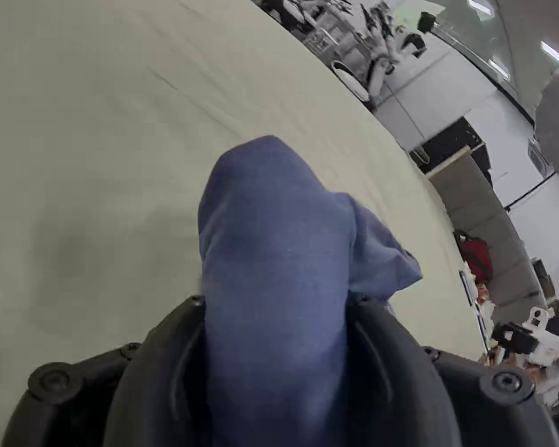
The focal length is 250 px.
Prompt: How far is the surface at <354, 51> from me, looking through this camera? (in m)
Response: 3.80 m

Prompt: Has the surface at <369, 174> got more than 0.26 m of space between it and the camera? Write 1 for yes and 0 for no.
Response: 1

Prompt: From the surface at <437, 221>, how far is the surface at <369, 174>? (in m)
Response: 0.68 m

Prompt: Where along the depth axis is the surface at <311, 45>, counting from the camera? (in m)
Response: 2.89 m

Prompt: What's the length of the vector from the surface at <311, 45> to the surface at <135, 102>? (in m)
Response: 3.68 m

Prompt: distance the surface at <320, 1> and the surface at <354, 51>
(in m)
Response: 1.20 m

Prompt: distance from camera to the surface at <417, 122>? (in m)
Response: 2.81 m

